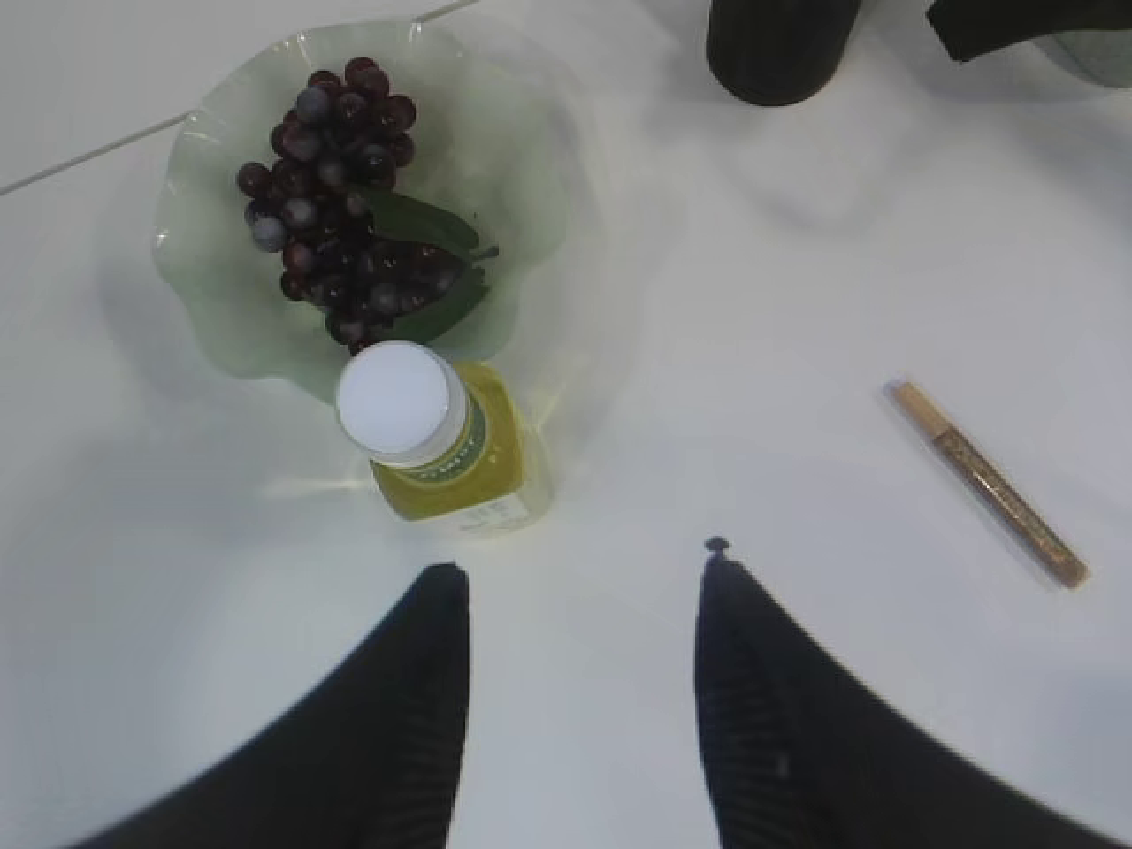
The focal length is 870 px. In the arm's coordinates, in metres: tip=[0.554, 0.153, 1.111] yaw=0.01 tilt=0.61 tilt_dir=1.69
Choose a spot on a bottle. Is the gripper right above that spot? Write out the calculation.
Bottle: pixel (437, 425)
Going straight down, the gripper lands at: (621, 610)
Offset right in the picture ≈ -0.056 m
Offset up in the picture ≈ 0.059 m
Picture right, in the arm's axes = (cos(yaw), sin(yaw)) = (cos(0.01), sin(0.01)) = (1.000, 0.010)
Picture up, in the arm's axes = (-sin(yaw), cos(yaw)) = (-0.010, 1.000)
Move = offset right * picture right + offset up * picture up = -0.056 * (1.000, 0.010) + 0.059 * (-0.010, 1.000) = (-0.057, 0.058) m
New position = tip + move = (0.554, 0.153) + (-0.057, 0.058) = (0.497, 0.211) m
Distance to move = sqrt((-0.057)^2 + 0.058^2) = 0.081 m
Lined up (within 0.02 m)? 0.081 >= 0.02, so no
